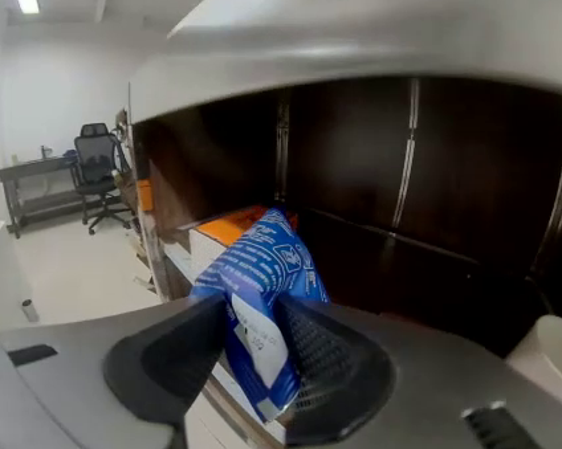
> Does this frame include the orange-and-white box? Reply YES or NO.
YES
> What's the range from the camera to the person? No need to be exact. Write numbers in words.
not in view
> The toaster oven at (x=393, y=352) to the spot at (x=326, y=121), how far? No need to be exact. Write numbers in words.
can't see any toaster oven
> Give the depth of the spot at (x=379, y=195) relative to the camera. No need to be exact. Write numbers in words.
four hundred sixty-seven millimetres
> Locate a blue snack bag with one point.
(x=264, y=276)
